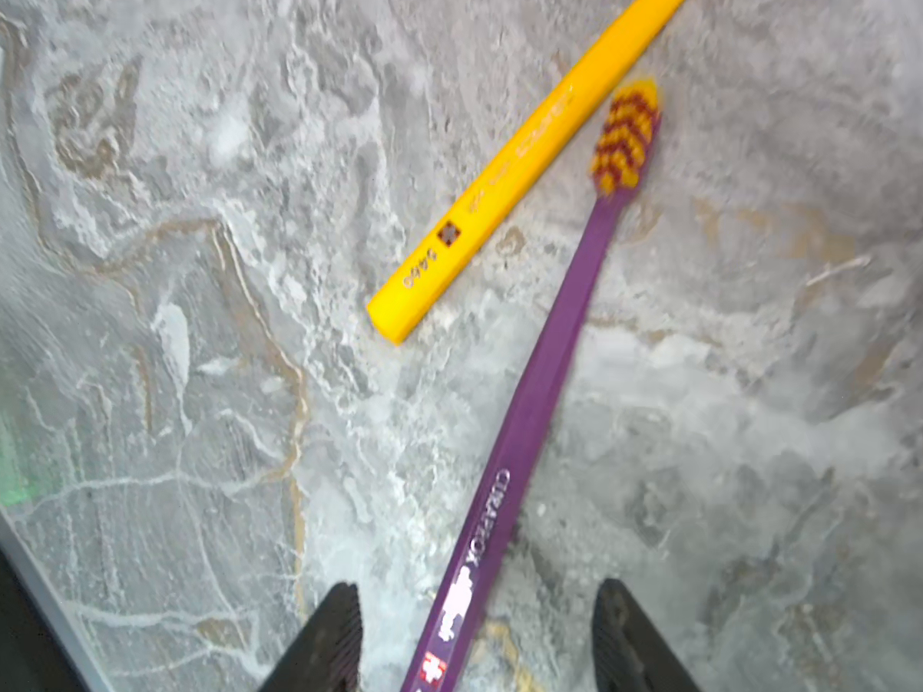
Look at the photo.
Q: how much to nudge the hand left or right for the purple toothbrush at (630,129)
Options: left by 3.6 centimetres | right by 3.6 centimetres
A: right by 3.6 centimetres
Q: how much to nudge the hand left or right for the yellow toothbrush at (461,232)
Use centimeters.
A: Left by 0.7 centimetres
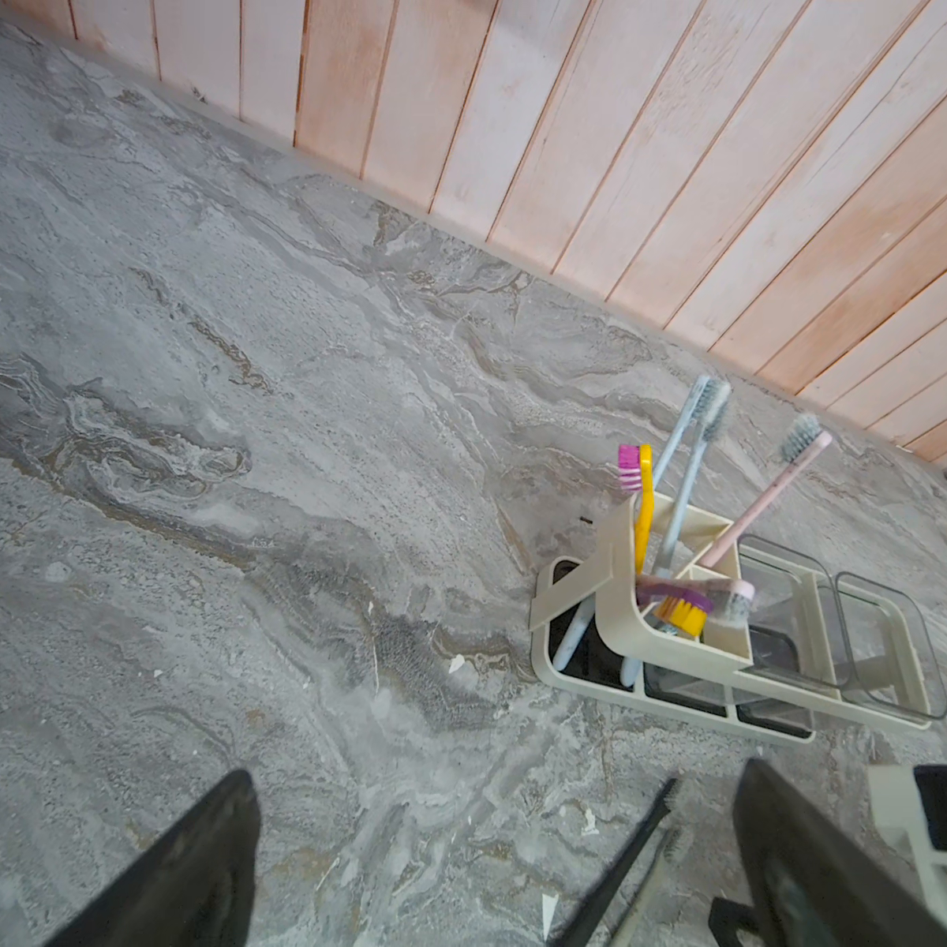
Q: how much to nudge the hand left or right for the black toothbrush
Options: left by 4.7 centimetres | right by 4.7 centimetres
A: right by 4.7 centimetres
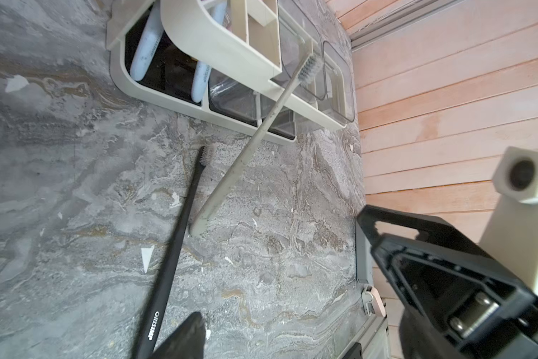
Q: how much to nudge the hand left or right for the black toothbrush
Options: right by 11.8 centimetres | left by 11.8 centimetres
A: left by 11.8 centimetres
